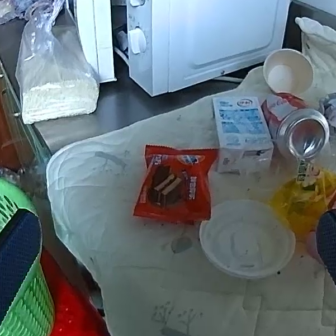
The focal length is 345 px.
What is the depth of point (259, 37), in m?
0.588
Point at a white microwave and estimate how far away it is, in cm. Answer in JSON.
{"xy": [192, 6], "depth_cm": 46.9}
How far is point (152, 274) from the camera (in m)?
0.296
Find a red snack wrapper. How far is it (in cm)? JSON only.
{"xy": [172, 183], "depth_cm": 35.9}
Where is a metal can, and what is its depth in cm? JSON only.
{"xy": [300, 128], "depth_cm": 36.5}
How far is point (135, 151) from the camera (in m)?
0.430
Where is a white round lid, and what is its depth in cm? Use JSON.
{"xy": [245, 246], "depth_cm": 31.7}
